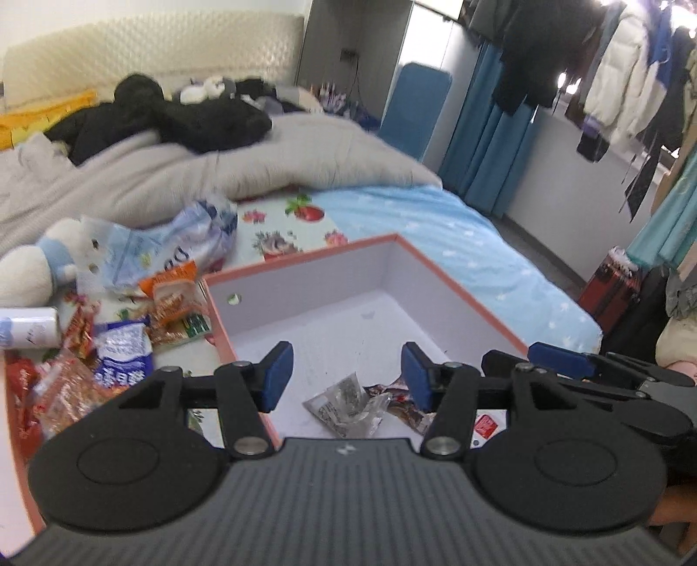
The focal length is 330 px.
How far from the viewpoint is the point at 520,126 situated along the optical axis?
1.80m

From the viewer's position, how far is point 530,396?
0.07 m

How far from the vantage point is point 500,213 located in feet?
7.29

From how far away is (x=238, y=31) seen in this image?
1.37 metres

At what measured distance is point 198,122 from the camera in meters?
0.74

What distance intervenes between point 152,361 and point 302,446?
38.0 centimetres

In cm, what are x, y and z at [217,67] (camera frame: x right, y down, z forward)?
(-73.9, -114.7, 144.4)

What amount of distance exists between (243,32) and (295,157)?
1334 millimetres

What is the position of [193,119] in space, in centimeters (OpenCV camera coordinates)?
(-42.7, -41.9, 74.5)

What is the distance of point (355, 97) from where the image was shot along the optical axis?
1.92 meters

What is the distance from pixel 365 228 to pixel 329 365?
365 mm

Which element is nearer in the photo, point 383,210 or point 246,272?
point 246,272

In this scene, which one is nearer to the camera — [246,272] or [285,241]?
[246,272]

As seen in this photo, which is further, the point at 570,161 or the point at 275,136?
the point at 570,161

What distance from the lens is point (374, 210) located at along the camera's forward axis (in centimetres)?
78.7

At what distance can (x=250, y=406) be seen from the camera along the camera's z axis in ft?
0.25

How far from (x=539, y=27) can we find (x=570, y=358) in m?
1.33

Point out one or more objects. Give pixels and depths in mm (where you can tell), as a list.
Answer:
- dark printed snack bag [404,405]
- white plush toy [34,266]
- clear grey snack pack [345,402]
- grey duvet [217,165]: 662 mm
- orange-rimmed box [459,291]: 426 mm
- crumpled plastic bag [174,244]: 447 mm
